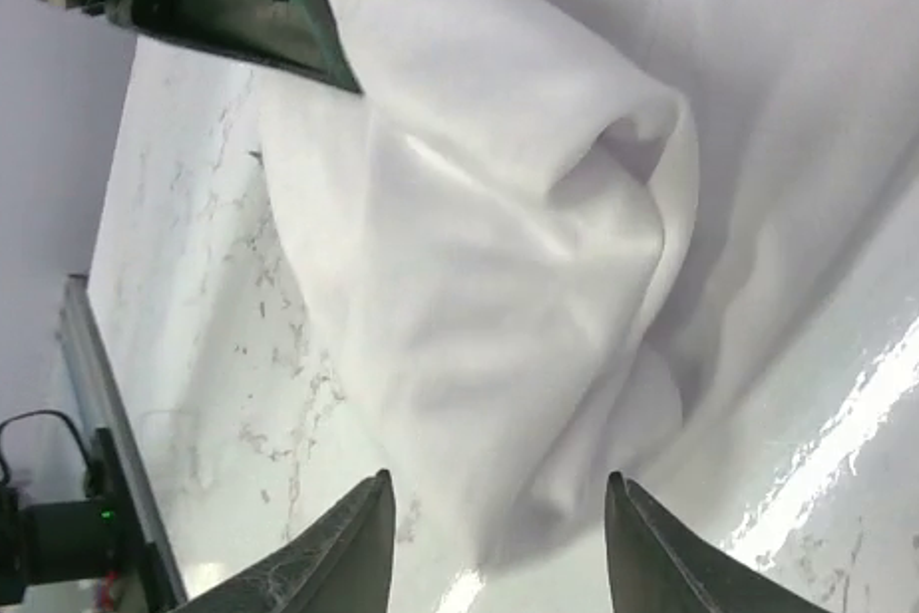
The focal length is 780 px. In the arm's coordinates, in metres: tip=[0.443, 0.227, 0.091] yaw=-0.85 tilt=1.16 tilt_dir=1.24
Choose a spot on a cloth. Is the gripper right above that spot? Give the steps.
Cloth: at (623, 134)
Spot straight below the gripper: (743, 478)
Gap right in the image ~ 0.008 m (measured in the arm's xy plane; from this camera angle, the point appears left of the landing spot)
Gap up in the image ~ 0.077 m
Image right, in the arm's axes = (cos(yaw), sin(yaw)) = (cos(-0.85), sin(-0.85)) = (0.660, -0.751)
Image up, in the arm's axes = (-sin(yaw), cos(yaw)) = (0.751, 0.660)
Move = gap right * image right + gap up * image up = 0.008 * (0.660, -0.751) + 0.077 * (0.751, 0.660) = (0.063, 0.045) m
New position = tip + move = (0.443, 0.227) + (0.063, 0.045) = (0.506, 0.272) m
Distance to move = sqrt(0.063**2 + 0.045**2) = 0.077 m
Lined up (within 0.02 m)? 0.077 >= 0.02, so no
